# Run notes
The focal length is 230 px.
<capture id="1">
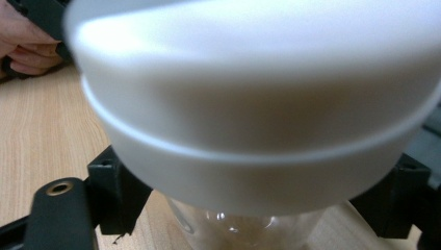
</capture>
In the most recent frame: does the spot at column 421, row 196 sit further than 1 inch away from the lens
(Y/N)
Y
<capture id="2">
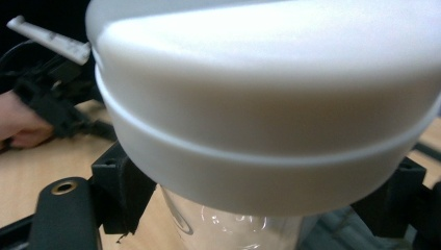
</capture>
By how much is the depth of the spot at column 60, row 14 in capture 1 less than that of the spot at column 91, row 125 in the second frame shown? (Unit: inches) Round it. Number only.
3
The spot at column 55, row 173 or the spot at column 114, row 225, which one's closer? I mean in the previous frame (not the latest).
spot at column 114, row 225
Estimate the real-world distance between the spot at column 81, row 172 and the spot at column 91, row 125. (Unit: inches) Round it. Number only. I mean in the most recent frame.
2
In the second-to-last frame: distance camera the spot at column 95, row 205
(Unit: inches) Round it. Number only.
3
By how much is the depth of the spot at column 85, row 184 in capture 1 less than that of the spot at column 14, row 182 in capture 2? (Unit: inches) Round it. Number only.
8
